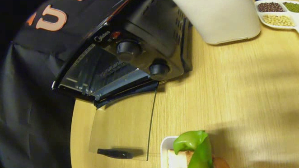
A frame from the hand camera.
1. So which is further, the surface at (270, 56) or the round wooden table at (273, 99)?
That would be the surface at (270, 56).
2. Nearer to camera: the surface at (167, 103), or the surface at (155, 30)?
The surface at (155, 30) is the nearer one.
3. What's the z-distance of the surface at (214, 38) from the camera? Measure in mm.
I'd say 262 mm.
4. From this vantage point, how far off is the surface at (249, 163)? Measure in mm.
That's 139 mm.
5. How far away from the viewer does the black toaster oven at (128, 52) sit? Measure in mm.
It's about 199 mm away.
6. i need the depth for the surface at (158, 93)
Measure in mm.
The camera is 319 mm from the surface at (158, 93).
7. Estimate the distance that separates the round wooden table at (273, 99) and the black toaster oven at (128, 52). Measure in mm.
Looks like 222 mm.
